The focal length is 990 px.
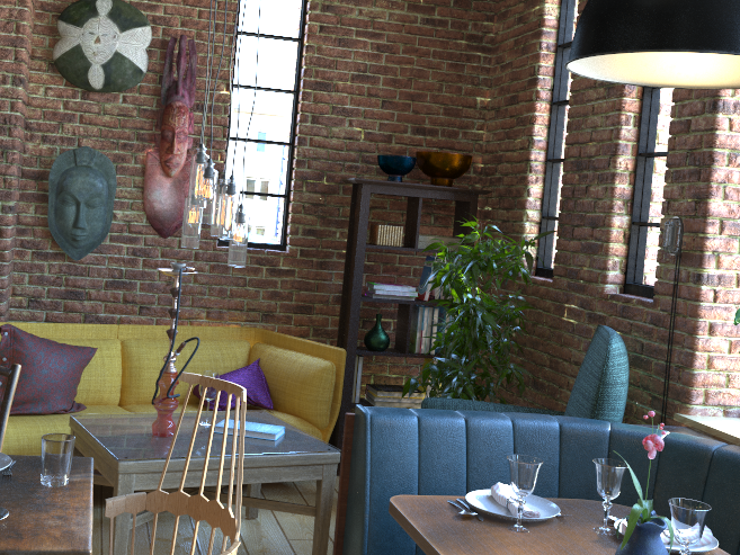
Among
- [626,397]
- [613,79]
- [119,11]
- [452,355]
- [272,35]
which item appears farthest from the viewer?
[272,35]

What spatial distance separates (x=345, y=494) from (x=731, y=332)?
5.33ft

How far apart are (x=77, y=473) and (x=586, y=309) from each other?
9.01 feet

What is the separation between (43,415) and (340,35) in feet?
8.91

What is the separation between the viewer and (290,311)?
229 inches

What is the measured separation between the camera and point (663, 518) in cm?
236

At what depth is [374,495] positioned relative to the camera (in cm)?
328

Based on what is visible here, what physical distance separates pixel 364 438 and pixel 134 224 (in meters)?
2.71

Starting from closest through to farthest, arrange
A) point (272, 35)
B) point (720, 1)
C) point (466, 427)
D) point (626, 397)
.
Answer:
point (720, 1) → point (466, 427) → point (626, 397) → point (272, 35)

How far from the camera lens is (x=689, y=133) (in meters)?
3.98

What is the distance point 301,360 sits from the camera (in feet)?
17.4

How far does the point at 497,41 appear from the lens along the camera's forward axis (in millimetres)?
5931

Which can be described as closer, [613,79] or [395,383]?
[613,79]

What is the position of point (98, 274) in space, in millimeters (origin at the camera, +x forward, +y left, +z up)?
(5504, 1524, 18)

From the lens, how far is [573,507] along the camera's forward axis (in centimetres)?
304

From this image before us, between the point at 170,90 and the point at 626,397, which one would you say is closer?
the point at 626,397

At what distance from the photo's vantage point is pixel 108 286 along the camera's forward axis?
553 centimetres

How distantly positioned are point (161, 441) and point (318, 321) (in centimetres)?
203

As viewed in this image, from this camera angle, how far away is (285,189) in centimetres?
588

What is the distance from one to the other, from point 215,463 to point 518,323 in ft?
5.77

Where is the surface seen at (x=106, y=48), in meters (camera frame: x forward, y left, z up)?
(5.27, 1.44, 1.24)

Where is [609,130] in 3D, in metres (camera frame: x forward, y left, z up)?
(4.57, -1.09, 0.68)
